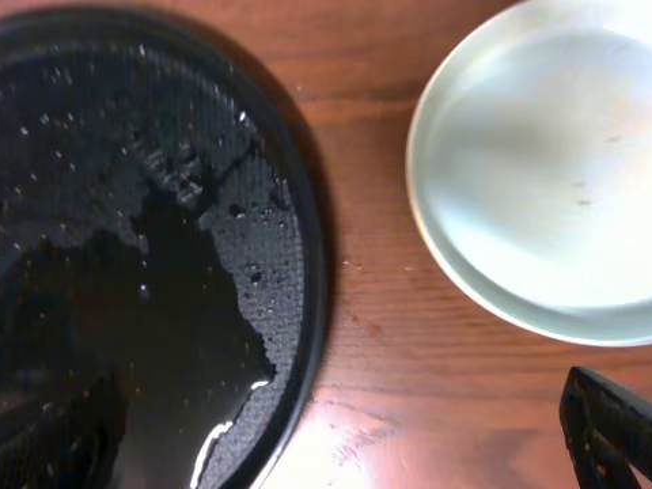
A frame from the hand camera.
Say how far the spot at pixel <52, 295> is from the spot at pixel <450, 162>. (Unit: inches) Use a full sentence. The segment joining the spot at pixel <52, 295> and the spot at pixel <450, 162> has a length of 10 in.
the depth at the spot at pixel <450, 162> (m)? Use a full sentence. The spot at pixel <450, 162> lies at roughly 0.25 m from the camera.
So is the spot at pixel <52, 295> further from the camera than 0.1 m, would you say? yes
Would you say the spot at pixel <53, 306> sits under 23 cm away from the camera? no
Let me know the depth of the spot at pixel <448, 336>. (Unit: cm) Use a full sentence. The spot at pixel <448, 336> is at a depth of 25 cm.
